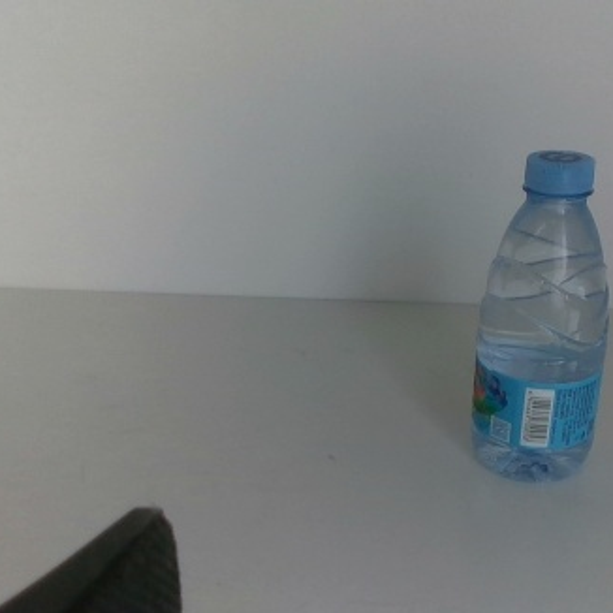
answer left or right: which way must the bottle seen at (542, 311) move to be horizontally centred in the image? Left.
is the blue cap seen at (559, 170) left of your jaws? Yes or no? No.
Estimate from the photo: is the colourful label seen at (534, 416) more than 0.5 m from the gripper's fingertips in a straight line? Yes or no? No.
